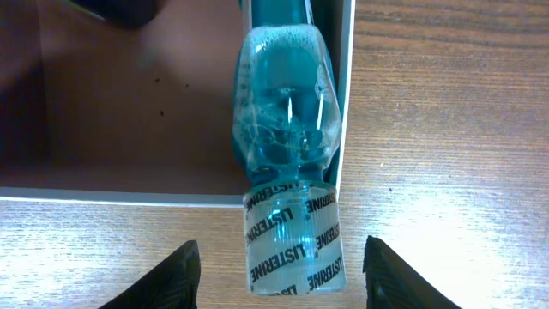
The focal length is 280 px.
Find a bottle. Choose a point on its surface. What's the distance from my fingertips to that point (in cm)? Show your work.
Where the fingertips would meet: pixel (271, 256), depth ≈ 9.5 cm
Bottle: pixel (286, 124), depth ≈ 8.6 cm
Ahead = object depth - fingertip depth = 8.6 - 9.5 = -0.9 cm
Right of the fingertips ≈ 0.5 cm
Down from the fingertips ≈ -4.4 cm
Distance = √(ahead² + right² + down²) = √((-0.9)² + 0.5² + (-4.4)²) = 4.5 cm
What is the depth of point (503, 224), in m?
0.214
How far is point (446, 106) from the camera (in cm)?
19.9
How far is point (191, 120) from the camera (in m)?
0.200
